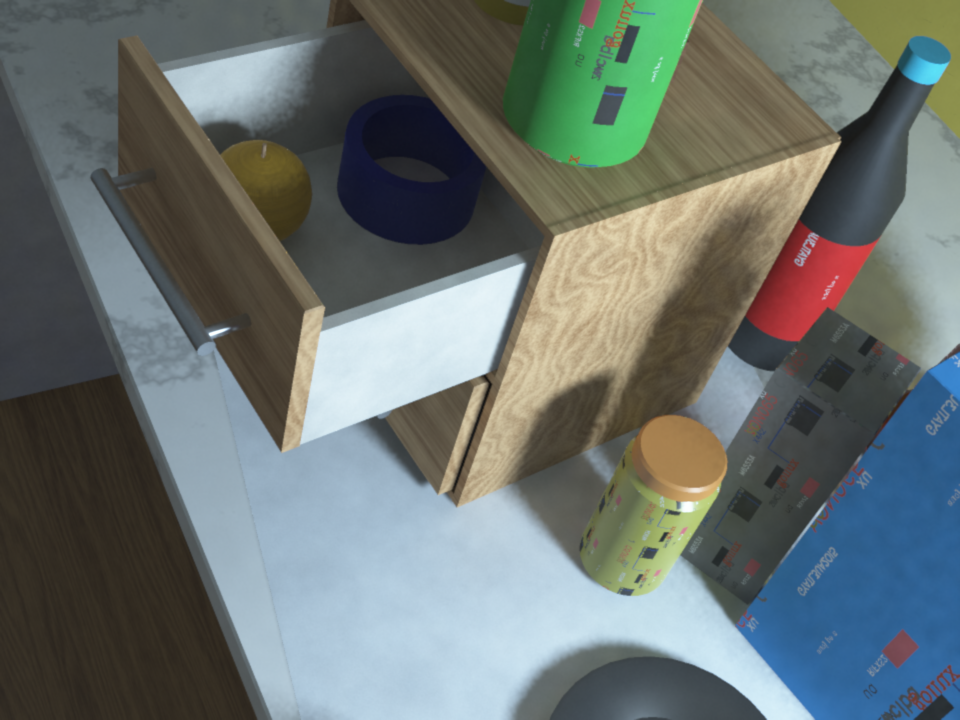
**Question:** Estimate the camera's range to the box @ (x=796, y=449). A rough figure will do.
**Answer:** 81 cm

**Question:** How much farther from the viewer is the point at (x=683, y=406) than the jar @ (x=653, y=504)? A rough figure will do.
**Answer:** 21 cm

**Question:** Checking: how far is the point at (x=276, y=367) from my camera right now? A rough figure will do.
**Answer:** 71 cm

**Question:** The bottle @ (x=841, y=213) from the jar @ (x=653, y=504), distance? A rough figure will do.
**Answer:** 28 cm

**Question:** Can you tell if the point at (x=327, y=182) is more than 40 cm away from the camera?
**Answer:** Yes

